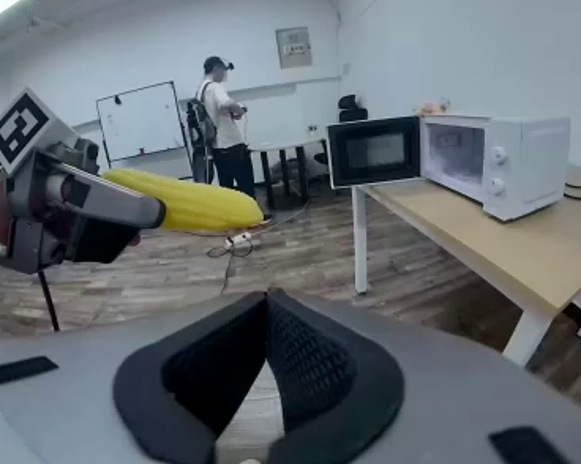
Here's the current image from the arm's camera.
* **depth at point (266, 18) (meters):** 2.35
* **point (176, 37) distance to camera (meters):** 2.26
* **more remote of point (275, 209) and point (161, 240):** point (275, 209)
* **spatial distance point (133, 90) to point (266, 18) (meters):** 2.08
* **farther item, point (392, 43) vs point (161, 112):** point (161, 112)
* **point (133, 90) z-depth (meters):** 2.37
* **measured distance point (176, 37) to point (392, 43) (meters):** 2.73
